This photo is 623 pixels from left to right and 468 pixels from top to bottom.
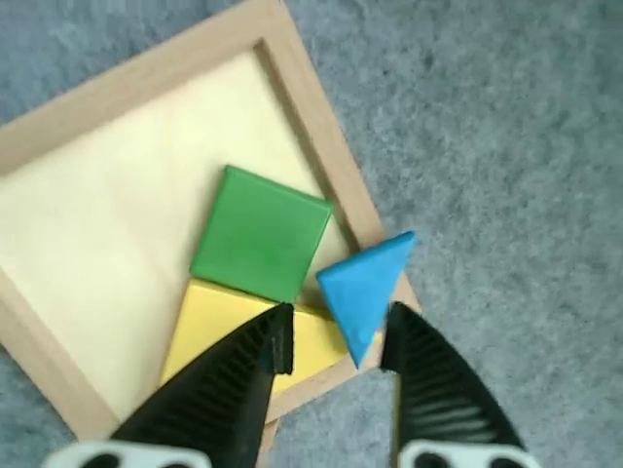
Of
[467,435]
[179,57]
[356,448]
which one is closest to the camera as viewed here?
[467,435]

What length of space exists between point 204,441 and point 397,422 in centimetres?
3.5

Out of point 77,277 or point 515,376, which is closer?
point 77,277

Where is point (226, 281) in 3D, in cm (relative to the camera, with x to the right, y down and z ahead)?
(-3.0, 1.4, 13.7)

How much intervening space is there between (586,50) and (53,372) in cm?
20.3

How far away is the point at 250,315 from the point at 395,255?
0.165 ft

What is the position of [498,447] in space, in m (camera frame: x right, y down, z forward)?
(0.031, 0.037, 0.077)

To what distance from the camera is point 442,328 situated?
0.546 feet

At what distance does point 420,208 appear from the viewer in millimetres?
153

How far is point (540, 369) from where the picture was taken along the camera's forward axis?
0.178 metres

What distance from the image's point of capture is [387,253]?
5.39 inches

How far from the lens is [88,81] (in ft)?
0.418

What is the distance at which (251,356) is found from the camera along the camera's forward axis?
100mm

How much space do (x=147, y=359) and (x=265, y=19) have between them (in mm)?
113

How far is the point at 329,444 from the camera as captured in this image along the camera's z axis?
0.558 ft

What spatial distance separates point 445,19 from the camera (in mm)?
139

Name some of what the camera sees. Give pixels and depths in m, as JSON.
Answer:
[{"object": "small light-blue triangle", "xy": [362, 287], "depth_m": 0.137}]

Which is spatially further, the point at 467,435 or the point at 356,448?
the point at 356,448
